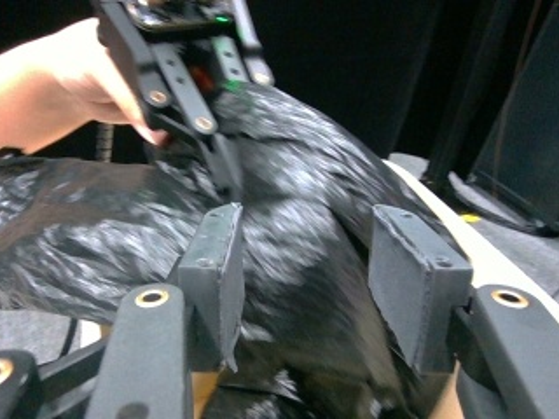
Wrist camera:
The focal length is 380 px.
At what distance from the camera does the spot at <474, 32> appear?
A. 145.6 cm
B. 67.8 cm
A
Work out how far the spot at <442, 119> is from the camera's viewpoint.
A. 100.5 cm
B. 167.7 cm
B
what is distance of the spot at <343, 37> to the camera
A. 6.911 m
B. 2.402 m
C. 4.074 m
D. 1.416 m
D
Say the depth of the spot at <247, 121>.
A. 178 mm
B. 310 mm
A
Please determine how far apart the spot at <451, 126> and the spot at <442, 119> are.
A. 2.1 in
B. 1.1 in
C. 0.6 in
A
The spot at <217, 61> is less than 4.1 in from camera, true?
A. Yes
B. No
B
